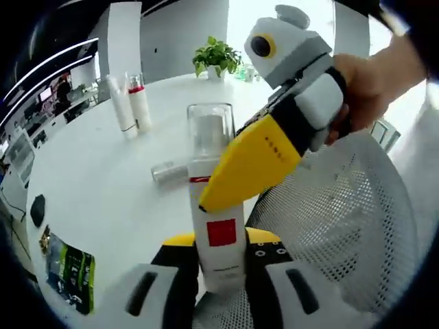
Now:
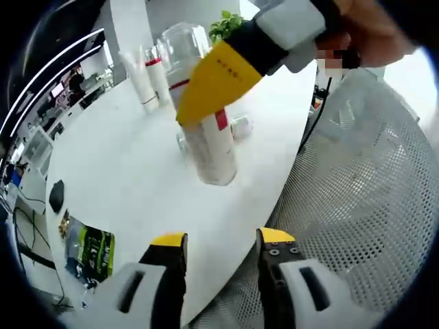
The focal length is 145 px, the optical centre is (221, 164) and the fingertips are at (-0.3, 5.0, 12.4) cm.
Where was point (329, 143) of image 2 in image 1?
[304, 170]
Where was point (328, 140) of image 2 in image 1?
[303, 167]
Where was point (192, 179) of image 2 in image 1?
[163, 210]
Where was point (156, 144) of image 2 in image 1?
[132, 173]
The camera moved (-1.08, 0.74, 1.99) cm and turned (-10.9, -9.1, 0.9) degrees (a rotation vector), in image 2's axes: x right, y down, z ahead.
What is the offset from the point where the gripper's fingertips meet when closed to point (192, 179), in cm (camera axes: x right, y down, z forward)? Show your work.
Match in image 1: (163, 210)
Lens distortion: small
Without the rotation = (163, 210) rotated by (10.9, 9.1, -0.9) degrees = (191, 180)
Shift in x = 191 − 192 = -1 px, too small to triangulate
Estimated depth ≈ 19.5 cm
Right of the camera = (x − centre x) × depth ÷ focal length = (192 − 221) × 19.5 ÷ 145 = -3.9 cm
Down from the camera = (y − centre y) × depth ÷ focal length = (179 − 164) × 19.5 ÷ 145 = 2.0 cm
From the fingertips = (right, down, depth) − fingertips = (-3.9, 2.0, 19.5) − (-0.3, 5.0, 12.4) = (-3.6, -3.0, 7.1) cm
Would closing now pinch that exact spot? no
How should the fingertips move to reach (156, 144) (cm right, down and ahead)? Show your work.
Match in image 1: (132, 173)
Lens distortion: too large to triangulate
Estimated depth ≈ 24.8 cm
Right of the camera ≈ -12.2 cm
Down from the camera ≈ -3.6 cm
From the fingertips = (right, down, depth) − fingertips = (-12.2, -3.6, 24.8) − (-0.3, 5.0, 12.4) = (-11.9, -8.6, 12.4) cm
Would closing now pinch that exact spot? no
